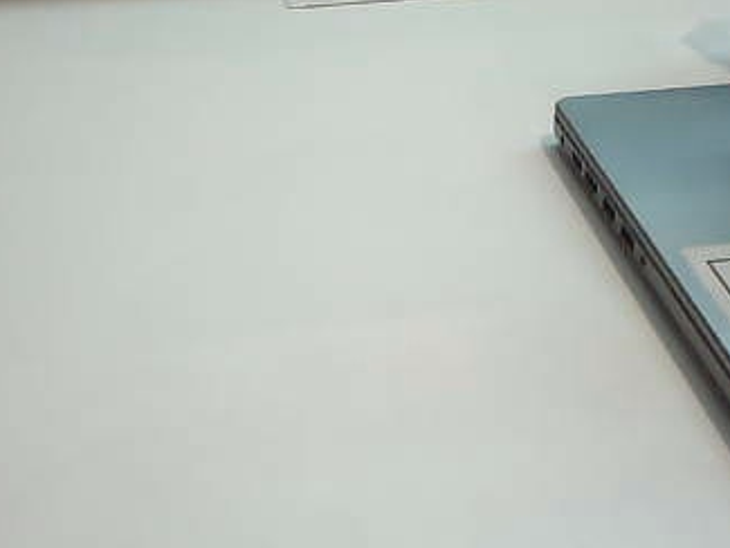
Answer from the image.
Compared with pixel x=261, y=537, pixel x=594, y=243 is farther from the lens by 4.7in.
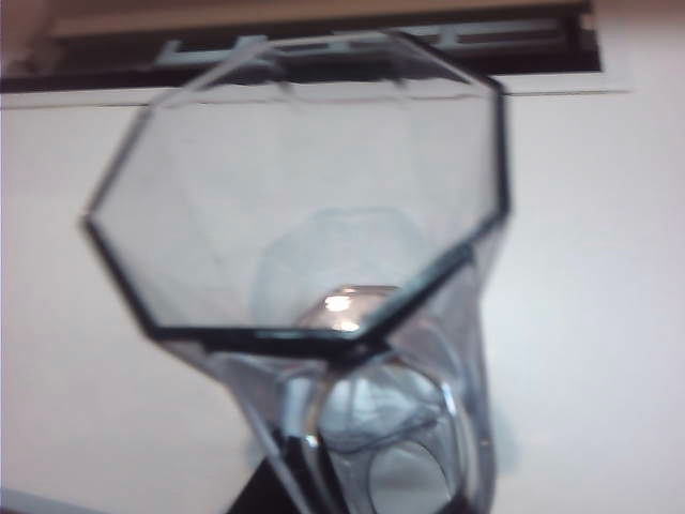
Compared with pixel x=378, y=371, pixel x=219, y=154 is farther from the lens by 3.7in.
